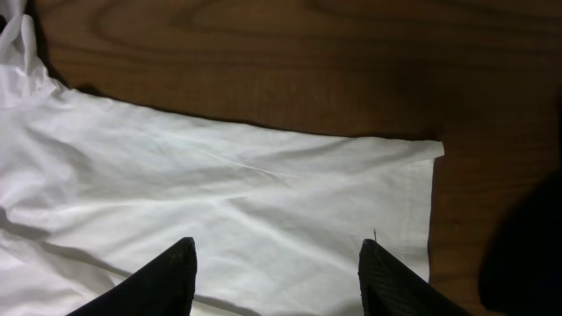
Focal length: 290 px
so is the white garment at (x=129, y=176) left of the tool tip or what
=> yes
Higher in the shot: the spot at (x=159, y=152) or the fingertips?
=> the spot at (x=159, y=152)
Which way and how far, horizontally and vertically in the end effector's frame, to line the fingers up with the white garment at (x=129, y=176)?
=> left: 15.3 cm and down: 6.8 cm
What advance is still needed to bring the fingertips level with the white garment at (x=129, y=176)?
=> around 18.1 cm
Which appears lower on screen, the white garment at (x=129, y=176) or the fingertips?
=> the fingertips
